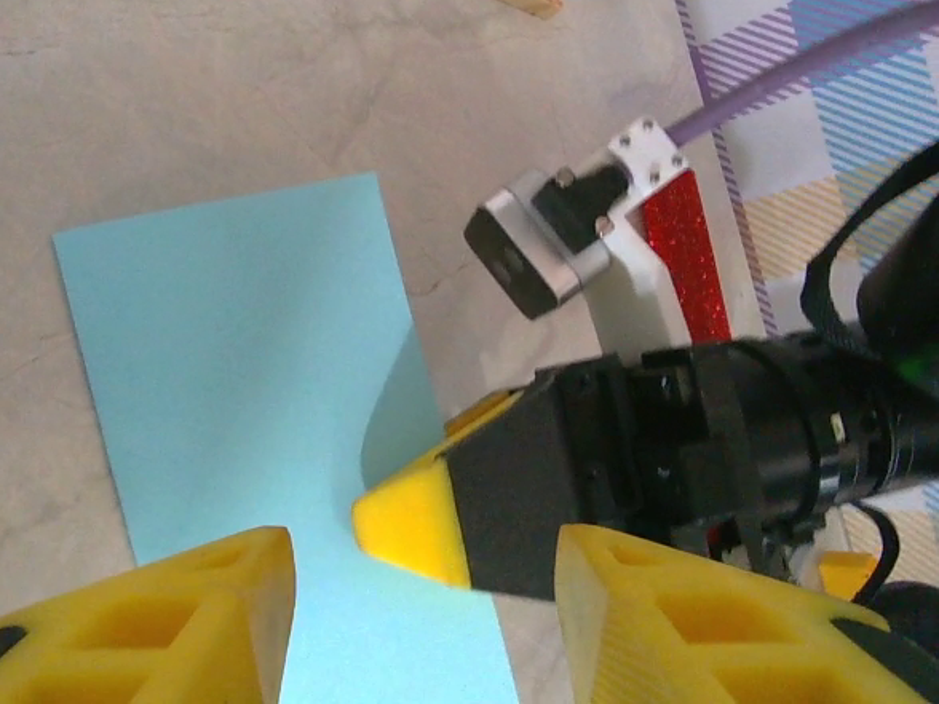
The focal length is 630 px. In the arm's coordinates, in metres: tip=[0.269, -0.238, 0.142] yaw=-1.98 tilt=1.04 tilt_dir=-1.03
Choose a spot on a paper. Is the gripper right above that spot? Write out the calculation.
Paper: at (253, 352)
Going straight down, the gripper lands at: (114, 547)
Offset right in the image ≈ 0.023 m
Offset up in the image ≈ 0.057 m
Image right, in the arm's axes = (cos(yaw), sin(yaw)) = (cos(-1.98), sin(-1.98)) = (-0.398, -0.917)
Image up, in the arm's axes = (-sin(yaw), cos(yaw)) = (0.917, -0.398)
Move = offset right × image right + offset up × image up = 0.023 × (-0.398, -0.917) + 0.057 × (0.917, -0.398) = (0.043, -0.044) m
Goal = tip + move = (0.269, -0.238) + (0.043, -0.044) = (0.312, -0.282) m
Distance to move = √(0.043² + (-0.044)²) = 0.062 m
Lined up (within 0.02 m)? 0.062 ≥ 0.02, so no
